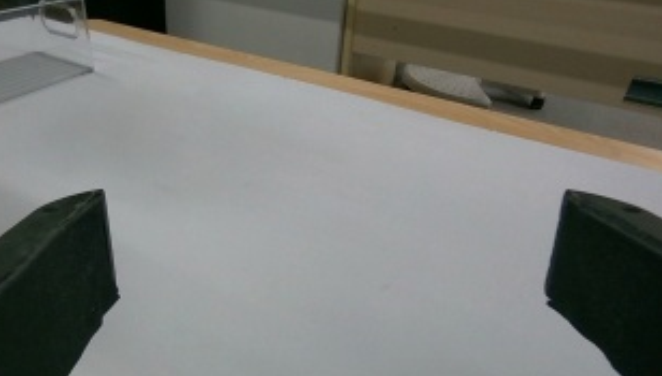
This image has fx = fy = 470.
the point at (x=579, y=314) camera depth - 0.09 meters
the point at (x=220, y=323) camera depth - 0.21 meters
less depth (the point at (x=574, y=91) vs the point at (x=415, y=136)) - the point at (x=415, y=136)
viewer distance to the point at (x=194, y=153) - 0.33 meters
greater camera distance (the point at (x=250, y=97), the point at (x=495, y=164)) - the point at (x=250, y=97)
